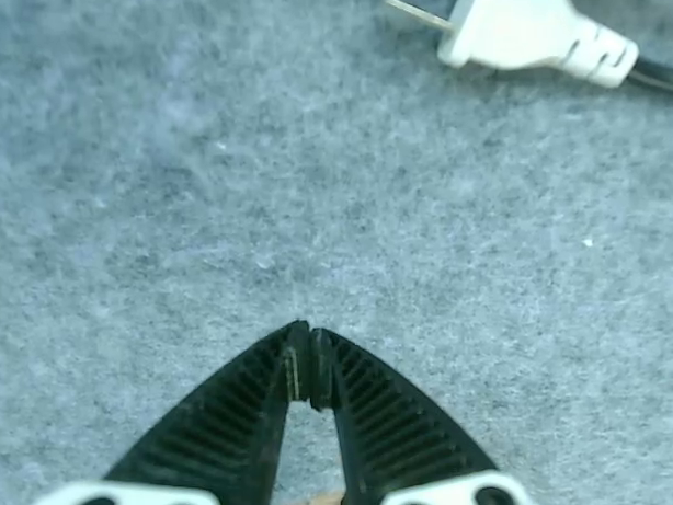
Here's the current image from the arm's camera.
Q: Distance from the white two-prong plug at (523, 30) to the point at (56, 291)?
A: 13.2 cm
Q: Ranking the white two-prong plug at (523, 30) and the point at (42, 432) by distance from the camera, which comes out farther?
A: The point at (42, 432)
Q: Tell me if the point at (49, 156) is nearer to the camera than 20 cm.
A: Yes
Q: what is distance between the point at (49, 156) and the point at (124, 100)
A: 2.4 cm
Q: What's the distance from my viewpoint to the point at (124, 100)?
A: 11.3 cm
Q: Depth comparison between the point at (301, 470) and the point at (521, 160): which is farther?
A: The point at (301, 470)
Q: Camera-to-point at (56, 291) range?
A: 13.8 cm
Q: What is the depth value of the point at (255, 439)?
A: 9.0 cm
